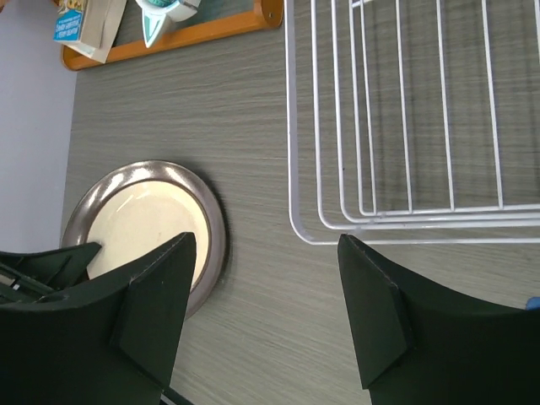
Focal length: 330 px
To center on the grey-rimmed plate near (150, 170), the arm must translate left.
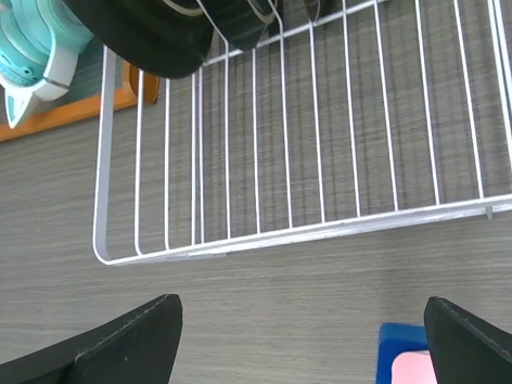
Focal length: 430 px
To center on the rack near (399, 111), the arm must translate right.
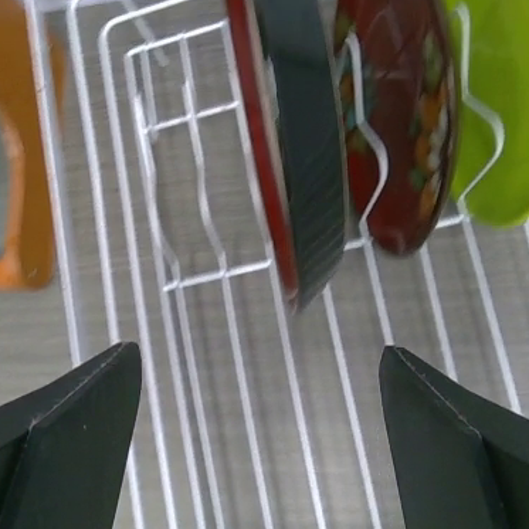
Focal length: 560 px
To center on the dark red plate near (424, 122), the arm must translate right.
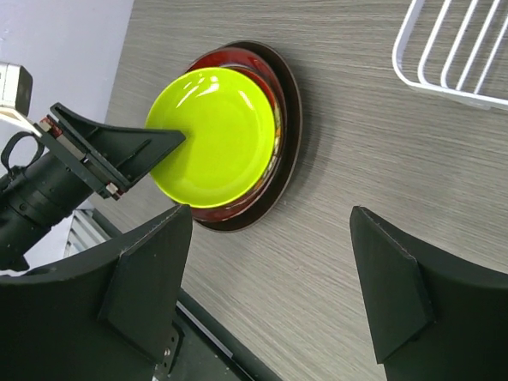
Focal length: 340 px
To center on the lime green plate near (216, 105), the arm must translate left.
